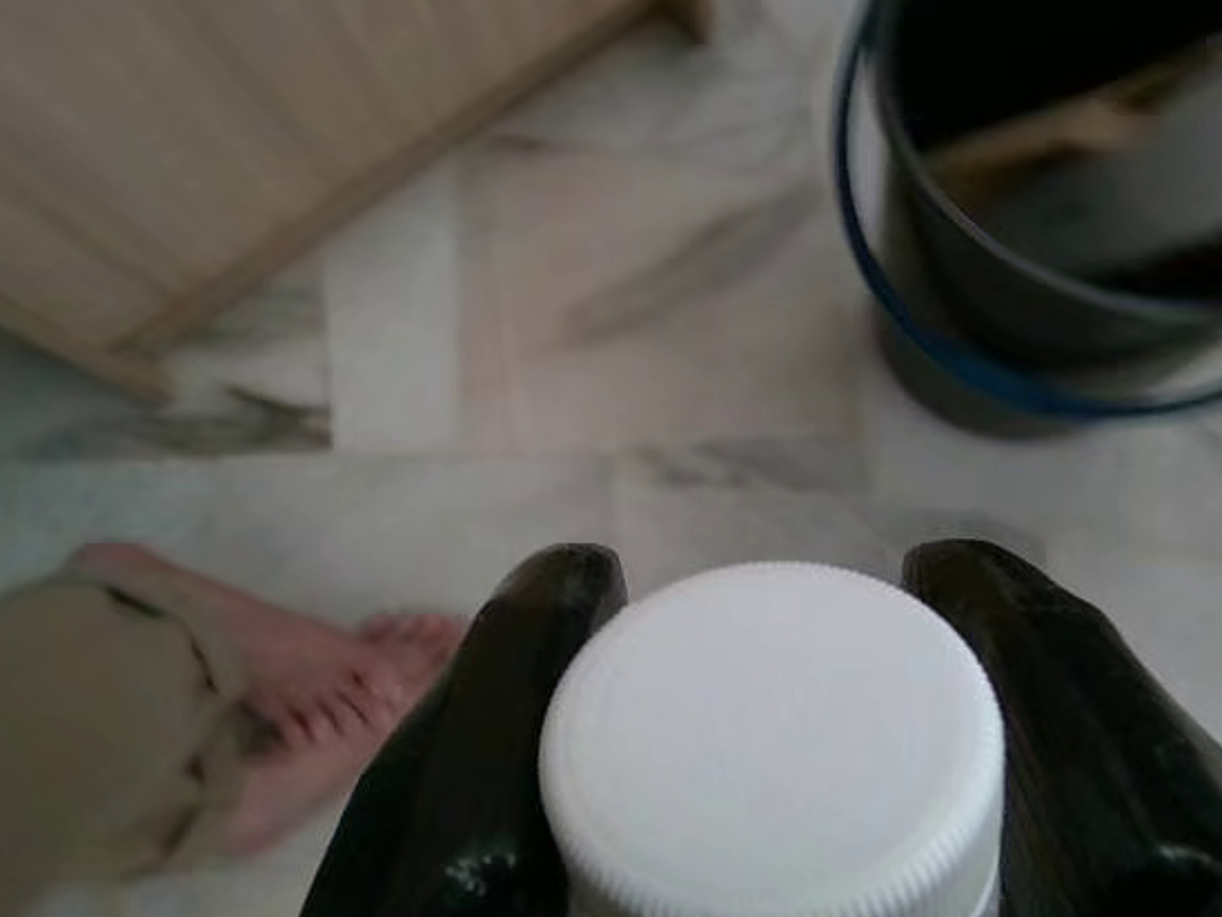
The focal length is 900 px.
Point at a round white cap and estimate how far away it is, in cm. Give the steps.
Position in the image: (771, 746)
Edges: (546, 801), (1000, 801)
Apparent size = 1000 - 546 = 454 px
True size ≈ 3.0 cm
Depth = focal length * true size / apparent size = 900 * 3.0 / 454 = 5.9 cm
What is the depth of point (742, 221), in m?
0.779
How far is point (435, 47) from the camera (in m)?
0.615
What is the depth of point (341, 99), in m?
0.597
